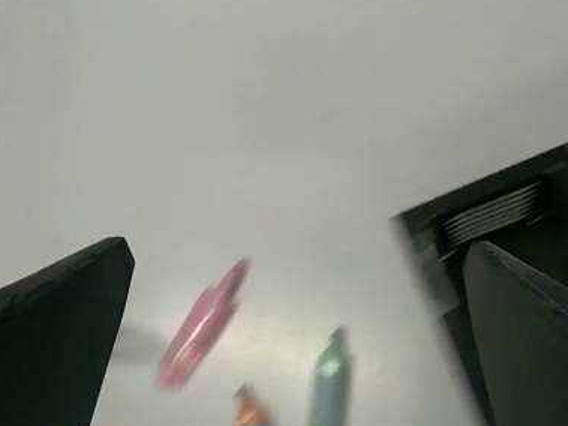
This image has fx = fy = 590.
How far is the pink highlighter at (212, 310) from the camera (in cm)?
46.3
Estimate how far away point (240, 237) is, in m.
0.493
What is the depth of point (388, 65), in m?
0.509
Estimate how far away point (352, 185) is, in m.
0.483
